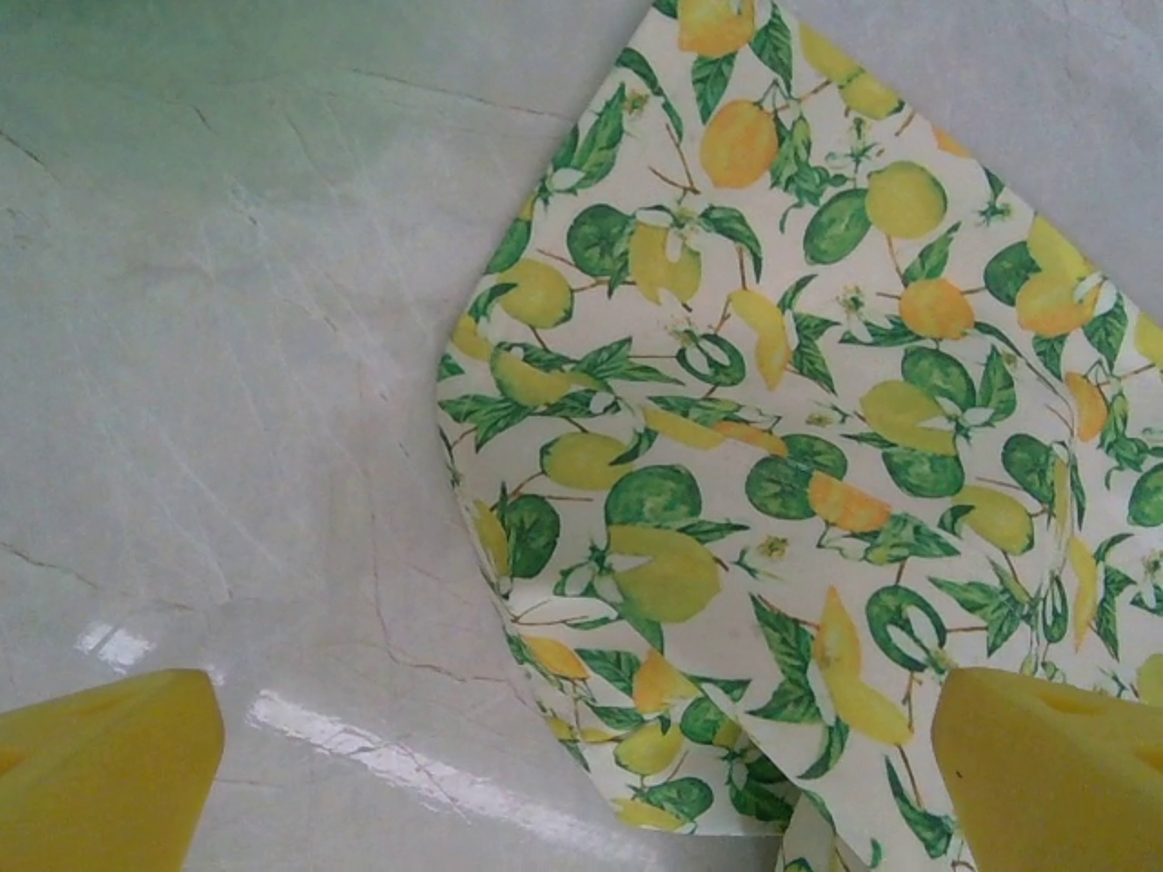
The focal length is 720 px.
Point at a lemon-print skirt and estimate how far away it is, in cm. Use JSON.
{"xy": [802, 418], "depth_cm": 20.7}
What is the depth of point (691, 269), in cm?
20.5
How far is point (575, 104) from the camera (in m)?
0.195
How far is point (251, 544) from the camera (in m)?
0.195
